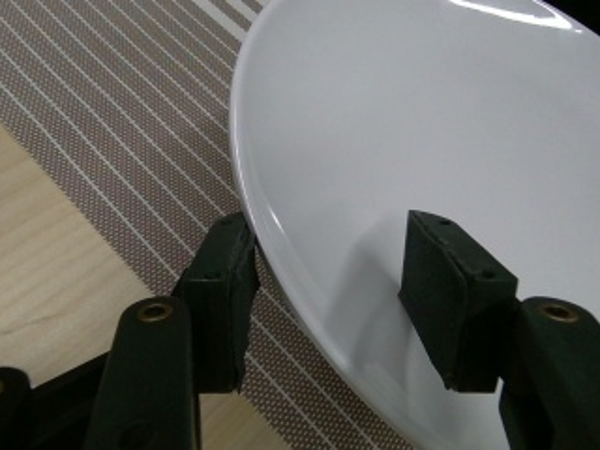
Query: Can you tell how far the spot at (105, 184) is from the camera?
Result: Approx. 7.7 in.
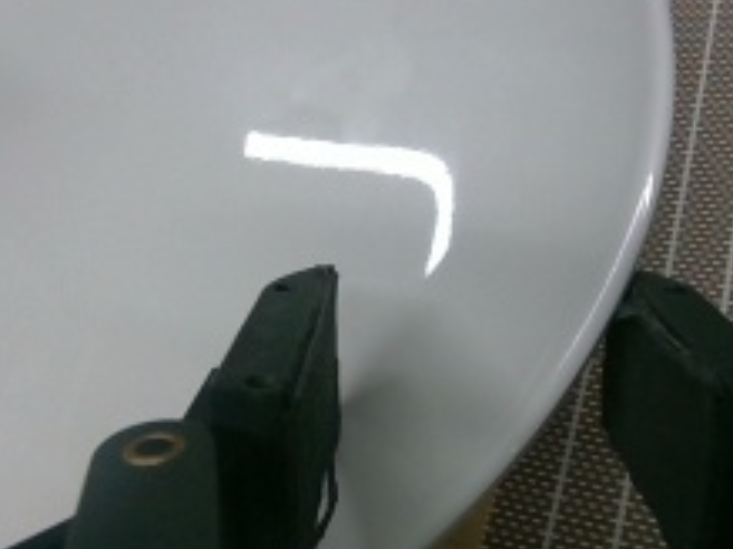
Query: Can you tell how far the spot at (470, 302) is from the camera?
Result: Approx. 3.8 in.
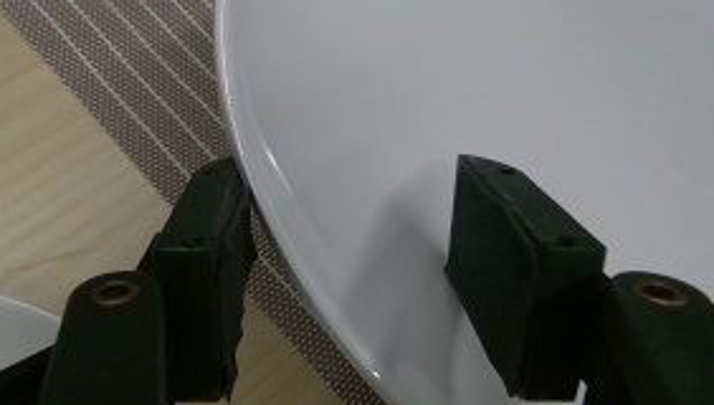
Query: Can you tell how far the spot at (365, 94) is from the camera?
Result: Approx. 4.4 in.
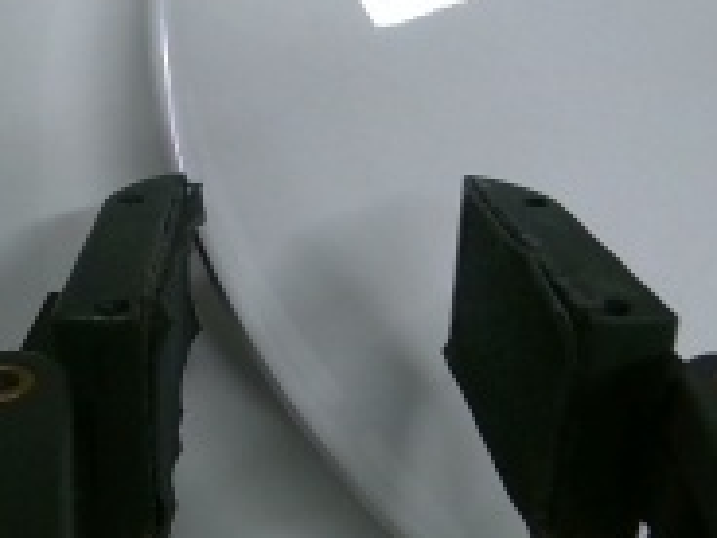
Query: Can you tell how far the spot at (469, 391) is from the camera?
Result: Approx. 3.8 in.
